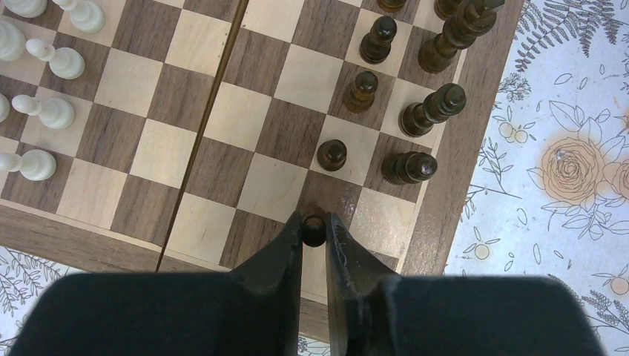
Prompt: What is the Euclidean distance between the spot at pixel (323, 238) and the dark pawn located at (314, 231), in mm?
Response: 5

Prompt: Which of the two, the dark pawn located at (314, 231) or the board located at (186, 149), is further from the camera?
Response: board

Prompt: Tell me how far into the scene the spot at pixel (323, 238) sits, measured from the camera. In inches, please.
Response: 5.7

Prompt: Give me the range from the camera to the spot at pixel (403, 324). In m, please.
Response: 0.033

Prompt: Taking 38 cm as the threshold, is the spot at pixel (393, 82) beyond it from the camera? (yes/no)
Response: no

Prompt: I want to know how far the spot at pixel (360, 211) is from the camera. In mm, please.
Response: 169

